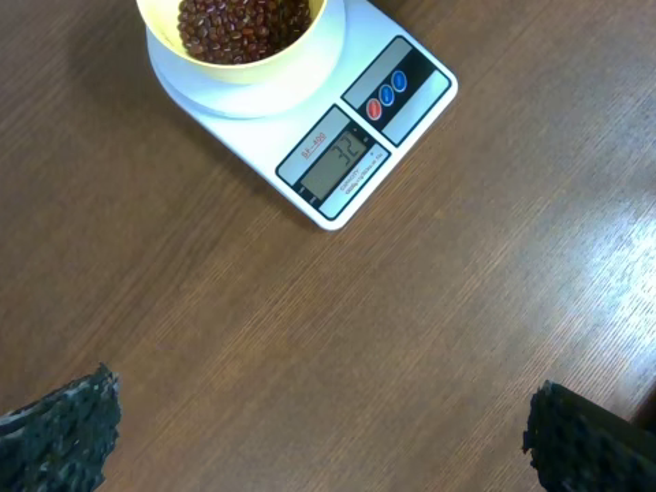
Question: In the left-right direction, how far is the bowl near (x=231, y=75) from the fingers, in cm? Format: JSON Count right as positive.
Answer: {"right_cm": -6.2}

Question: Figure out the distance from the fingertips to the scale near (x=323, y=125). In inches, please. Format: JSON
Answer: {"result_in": 10.0}

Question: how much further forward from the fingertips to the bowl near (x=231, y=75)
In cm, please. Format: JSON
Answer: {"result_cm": 22.4}

